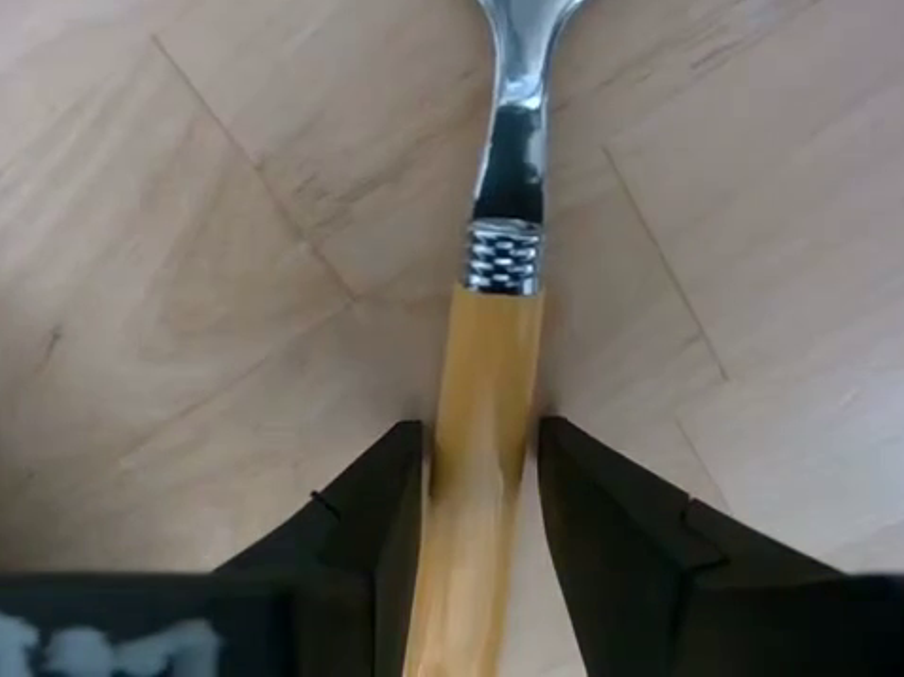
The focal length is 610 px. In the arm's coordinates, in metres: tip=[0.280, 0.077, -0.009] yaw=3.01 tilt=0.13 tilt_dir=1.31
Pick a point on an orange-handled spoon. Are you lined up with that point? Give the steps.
Orange-handled spoon: pixel (496, 356)
Going straight down, the gripper lands at: (478, 443)
Offset right in the image: about 0.001 m
Offset up in the image: about 0.022 m
Image right, in the arm's axes = (cos(yaw), sin(yaw)) = (cos(3.01), sin(3.01)) = (-0.991, 0.131)
Image up, in the arm's axes = (-sin(yaw), cos(yaw)) = (-0.131, -0.991)
Move = offset right * image right + offset up * image up = 0.001 * (-0.991, 0.131) + 0.022 * (-0.131, -0.991) = (-0.004, -0.022) m
New position = tip + move = (0.280, 0.077) + (-0.004, -0.022) = (0.276, 0.055) m
Distance to move = sqrt((-0.004)^2 + (-0.022)^2) = 0.022 m
Lined up (within 0.02 m)? 0.022 >= 0.02, so no
